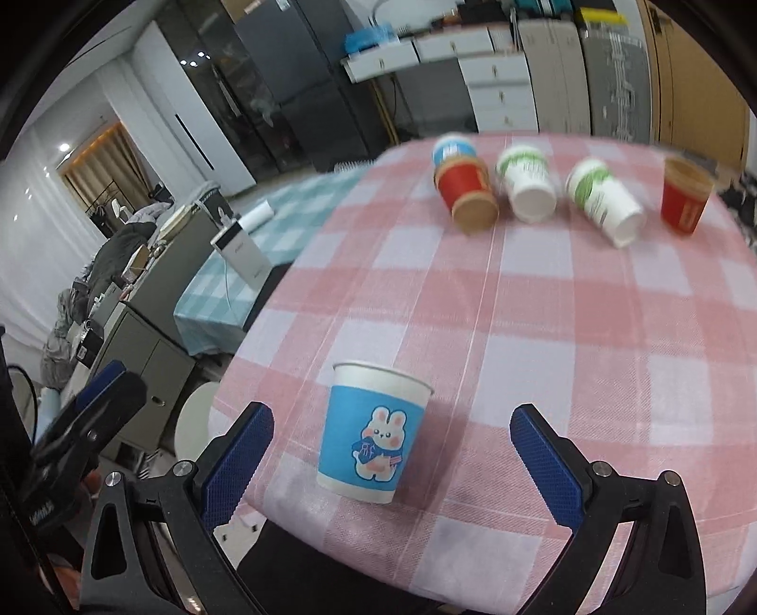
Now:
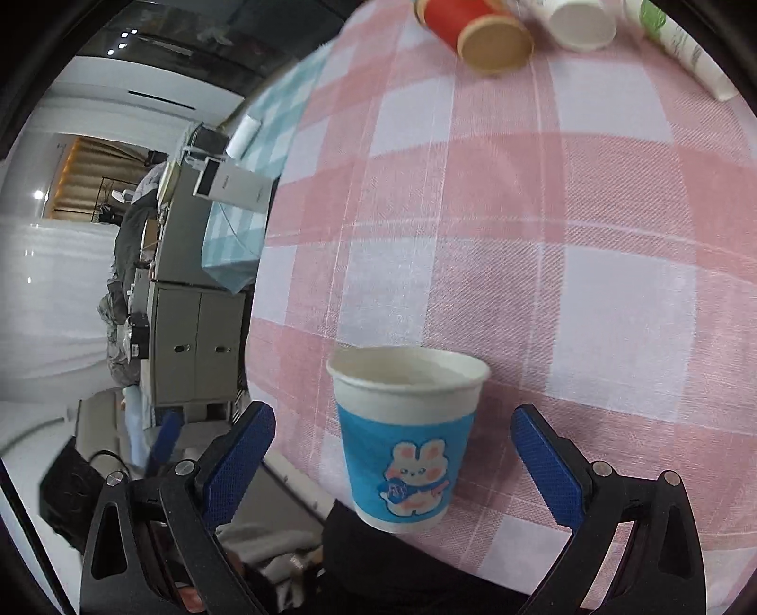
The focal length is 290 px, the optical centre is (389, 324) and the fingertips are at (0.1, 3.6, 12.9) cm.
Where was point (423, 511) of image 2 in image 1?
[380, 478]
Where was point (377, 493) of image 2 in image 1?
[350, 453]
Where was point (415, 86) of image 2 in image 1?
[415, 228]
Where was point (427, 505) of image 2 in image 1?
[385, 474]
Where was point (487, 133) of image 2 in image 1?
[453, 268]
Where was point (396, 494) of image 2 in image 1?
[366, 453]
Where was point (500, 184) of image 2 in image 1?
[454, 299]
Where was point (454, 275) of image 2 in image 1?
[415, 347]
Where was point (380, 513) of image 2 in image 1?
[347, 474]
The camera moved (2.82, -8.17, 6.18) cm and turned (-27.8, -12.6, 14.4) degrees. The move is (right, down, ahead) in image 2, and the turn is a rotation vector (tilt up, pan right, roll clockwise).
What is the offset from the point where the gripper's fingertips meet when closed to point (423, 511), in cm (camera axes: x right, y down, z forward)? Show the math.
Same point in image 1: (380, 478)
Lens distortion: significant, but it mostly cancels in the depth
With the camera's turn undone = (380, 478) rotated by (27.8, 12.6, -14.4) degrees = (461, 317)
Parallax in y = 317 - 511 = -194 px
Pixels from centre = 317 - 324 = -7 px
Depth = (focal length * move down - pixels from centre * move ahead) / parallax = (290 * (-8.17) - (-7) * 6.18) / (-194) = (-2369.3 - (-43.26)) / (-194) = -2326.04 / (-194) = 12.0 cm
Right of the camera ~ 1.6 cm
Down from the camera ~ 9.2 cm
Offset = (right, down, depth) - fingertips = (1.6, 9.2, 12.0) - (0.1, 3.6, 12.9) = (1.5, 5.6, -0.9) cm
If I closed now, would that point be between the fingertips? no
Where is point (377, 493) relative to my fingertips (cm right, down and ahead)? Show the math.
Same point in image 1: (350, 453)
Lens distortion: significant, but it mostly cancels in the depth
With the camera's turn undone = (350, 453) rotated by (27.8, 12.6, -14.4) degrees = (429, 303)
Parallax in y = 303 - 493 = -190 px
Pixels from centre = 303 - 324 = -21 px
Depth = (focal length * move down - pixels from centre * move ahead) / parallax = (290 * (-8.17) - (-21) * 6.18) / (-190) = (-2369.3 - (-129.78)) / (-190) = -2239.52 / (-190) = 11.8 cm
Right of the camera ~ -0.6 cm
Down from the camera ~ 7.9 cm
Offset = (right, down, depth) - fingertips = (-0.6, 7.9, 11.8) - (0.1, 3.6, 12.9) = (-0.7, 4.3, -1.1) cm
If I closed now, would that point be between the fingertips? no
